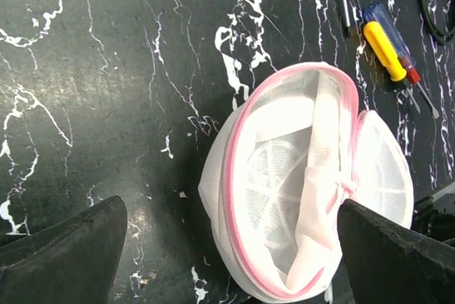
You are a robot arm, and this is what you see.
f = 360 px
> How far the fingers are from the laundry bag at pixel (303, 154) in cm?
approx. 18.7 cm
